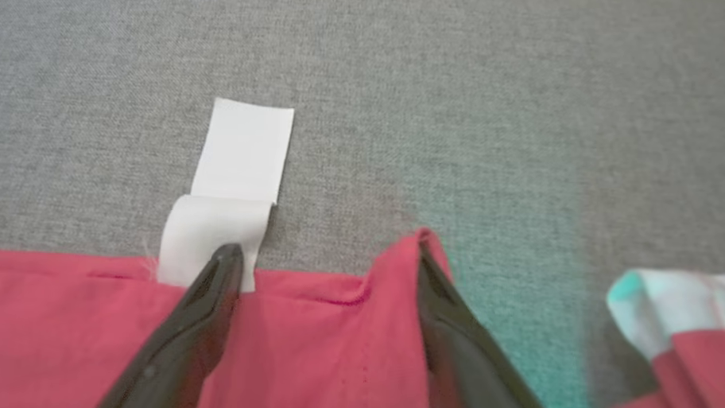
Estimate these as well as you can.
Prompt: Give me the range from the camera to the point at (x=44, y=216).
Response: around 101 millimeters

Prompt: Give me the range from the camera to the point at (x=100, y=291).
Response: around 91 millimeters

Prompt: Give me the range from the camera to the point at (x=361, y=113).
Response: around 123 millimeters

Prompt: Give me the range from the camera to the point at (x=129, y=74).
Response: around 124 millimeters

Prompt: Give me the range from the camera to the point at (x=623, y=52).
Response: around 144 millimeters

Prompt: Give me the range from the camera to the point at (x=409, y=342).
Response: around 86 millimeters

